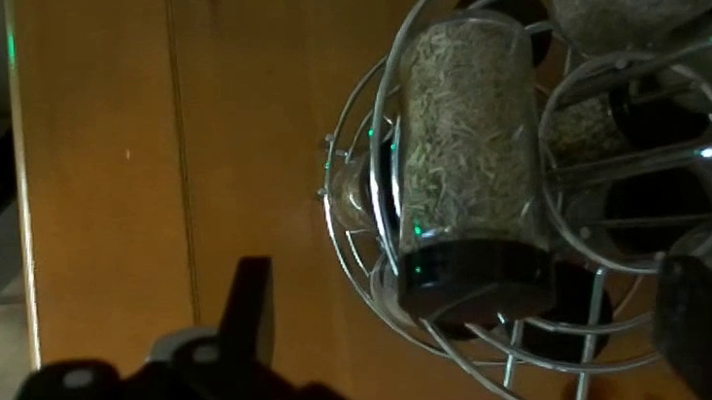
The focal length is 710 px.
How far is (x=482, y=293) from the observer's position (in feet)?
0.647

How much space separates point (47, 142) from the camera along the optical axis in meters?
0.371

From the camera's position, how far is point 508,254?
0.195 meters

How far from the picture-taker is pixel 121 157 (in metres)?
0.377

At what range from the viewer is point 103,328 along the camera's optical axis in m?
0.371

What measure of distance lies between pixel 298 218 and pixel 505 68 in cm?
19.8

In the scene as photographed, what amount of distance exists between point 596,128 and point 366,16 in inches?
6.01

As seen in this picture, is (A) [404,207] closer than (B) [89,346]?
Yes

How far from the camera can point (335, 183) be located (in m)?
0.363

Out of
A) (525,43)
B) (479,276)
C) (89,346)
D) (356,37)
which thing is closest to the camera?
(479,276)

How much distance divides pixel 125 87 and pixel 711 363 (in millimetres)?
321

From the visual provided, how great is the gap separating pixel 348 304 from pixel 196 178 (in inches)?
4.25

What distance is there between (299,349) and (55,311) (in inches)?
5.09

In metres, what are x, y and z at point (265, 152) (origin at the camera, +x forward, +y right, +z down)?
(0.390, -0.050, -0.026)

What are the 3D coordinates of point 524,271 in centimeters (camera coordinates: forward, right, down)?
(19.4, 4.5, 1.9)

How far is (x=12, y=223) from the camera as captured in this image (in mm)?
1213

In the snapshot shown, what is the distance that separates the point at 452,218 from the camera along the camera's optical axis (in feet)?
0.655

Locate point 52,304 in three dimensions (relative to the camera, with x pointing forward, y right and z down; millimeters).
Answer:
(367, -158, 54)

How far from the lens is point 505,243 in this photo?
0.644ft

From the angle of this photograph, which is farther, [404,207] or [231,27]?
[231,27]

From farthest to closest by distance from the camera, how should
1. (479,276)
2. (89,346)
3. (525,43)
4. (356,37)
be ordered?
(356,37), (89,346), (525,43), (479,276)

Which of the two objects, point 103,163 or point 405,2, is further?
point 405,2

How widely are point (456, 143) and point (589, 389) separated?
0.264 m
